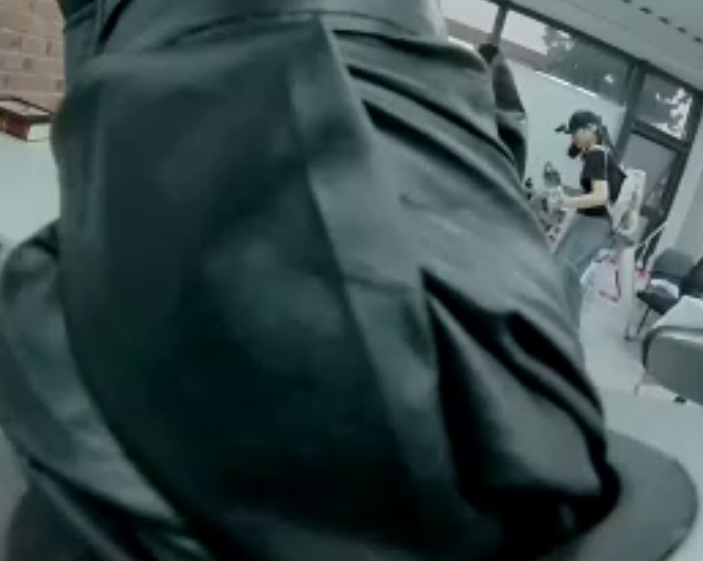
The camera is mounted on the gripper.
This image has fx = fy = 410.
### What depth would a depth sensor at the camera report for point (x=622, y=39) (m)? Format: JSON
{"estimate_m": 3.14}

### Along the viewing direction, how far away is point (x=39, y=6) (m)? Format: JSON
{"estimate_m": 0.83}

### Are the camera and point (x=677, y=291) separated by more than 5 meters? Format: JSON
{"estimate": false}

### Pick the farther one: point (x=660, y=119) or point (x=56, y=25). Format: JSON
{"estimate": "point (x=660, y=119)"}

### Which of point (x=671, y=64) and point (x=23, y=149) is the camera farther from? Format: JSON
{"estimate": "point (x=671, y=64)"}

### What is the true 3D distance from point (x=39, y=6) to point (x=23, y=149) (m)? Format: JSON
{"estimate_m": 0.49}

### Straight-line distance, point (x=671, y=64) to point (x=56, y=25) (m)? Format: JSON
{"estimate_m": 5.03}

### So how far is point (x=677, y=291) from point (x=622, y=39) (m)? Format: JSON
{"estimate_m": 2.44}

